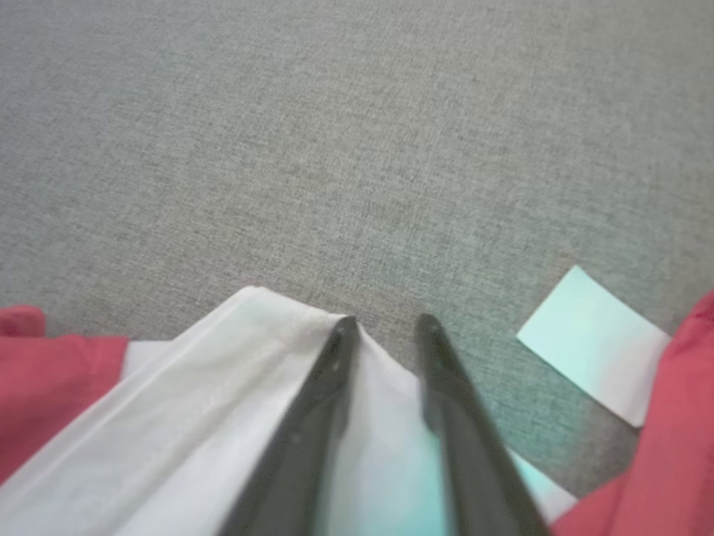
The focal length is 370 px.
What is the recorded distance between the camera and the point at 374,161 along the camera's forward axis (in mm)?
124

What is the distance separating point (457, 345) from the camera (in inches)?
3.69

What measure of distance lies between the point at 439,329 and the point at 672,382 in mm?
57

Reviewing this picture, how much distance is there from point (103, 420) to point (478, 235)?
0.354 feet

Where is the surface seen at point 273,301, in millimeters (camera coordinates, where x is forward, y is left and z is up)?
(102, 23, -9)

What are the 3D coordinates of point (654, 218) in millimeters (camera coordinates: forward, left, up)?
(104, -89, 15)

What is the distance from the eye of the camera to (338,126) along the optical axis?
0.13m

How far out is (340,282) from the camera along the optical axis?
0.11 metres

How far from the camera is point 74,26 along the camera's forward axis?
0.614 feet

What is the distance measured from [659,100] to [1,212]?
23.8 centimetres

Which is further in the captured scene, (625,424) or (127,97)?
(127,97)

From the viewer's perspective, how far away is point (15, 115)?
15.9 centimetres

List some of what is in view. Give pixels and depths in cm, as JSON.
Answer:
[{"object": "garment", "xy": [165, 417], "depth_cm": 8.6}, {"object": "small pale paper tag", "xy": [593, 345], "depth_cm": 8.9}]

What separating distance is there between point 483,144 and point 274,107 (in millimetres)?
76

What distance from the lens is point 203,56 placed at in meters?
0.16

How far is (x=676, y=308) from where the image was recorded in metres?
0.09

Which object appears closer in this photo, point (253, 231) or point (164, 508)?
point (164, 508)

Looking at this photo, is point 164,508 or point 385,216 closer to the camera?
point 164,508
